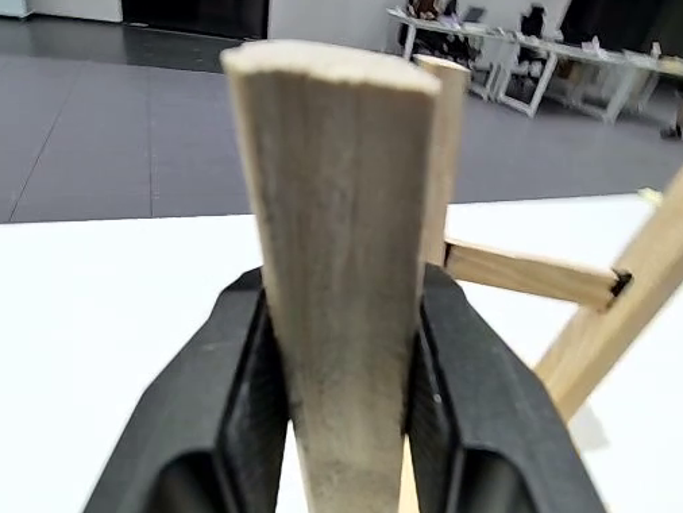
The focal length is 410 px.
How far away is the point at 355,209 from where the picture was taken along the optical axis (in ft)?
0.185

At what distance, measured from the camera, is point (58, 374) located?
31.4 centimetres

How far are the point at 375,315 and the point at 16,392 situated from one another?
33.7 centimetres

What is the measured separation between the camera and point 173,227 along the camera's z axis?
0.498m

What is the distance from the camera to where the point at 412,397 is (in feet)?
0.234

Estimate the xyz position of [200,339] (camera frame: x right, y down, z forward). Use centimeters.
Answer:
(-2.1, 1.3, 6.4)

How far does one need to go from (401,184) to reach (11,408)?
1.123 ft

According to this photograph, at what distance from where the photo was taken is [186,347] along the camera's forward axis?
0.063 meters

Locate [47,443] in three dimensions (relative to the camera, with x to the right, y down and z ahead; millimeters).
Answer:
(-183, 118, 269)

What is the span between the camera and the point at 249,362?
0.061m

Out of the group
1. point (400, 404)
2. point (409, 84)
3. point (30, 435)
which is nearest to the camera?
point (409, 84)

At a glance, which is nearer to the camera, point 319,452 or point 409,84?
point 409,84

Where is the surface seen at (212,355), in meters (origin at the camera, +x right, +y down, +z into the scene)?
(-0.019, 0.015, 0.062)

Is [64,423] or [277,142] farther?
[64,423]

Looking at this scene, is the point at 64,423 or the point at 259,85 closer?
the point at 259,85

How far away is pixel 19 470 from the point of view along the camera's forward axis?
9.95 inches

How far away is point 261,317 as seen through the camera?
0.226ft

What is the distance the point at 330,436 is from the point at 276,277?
3.7 cm

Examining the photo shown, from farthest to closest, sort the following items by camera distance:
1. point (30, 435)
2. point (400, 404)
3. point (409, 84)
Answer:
point (30, 435) > point (400, 404) > point (409, 84)

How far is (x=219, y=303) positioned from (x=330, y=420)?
0.030 metres

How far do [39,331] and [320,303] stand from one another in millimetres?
372

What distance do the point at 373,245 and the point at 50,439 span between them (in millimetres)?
308

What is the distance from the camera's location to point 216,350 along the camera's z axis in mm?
62
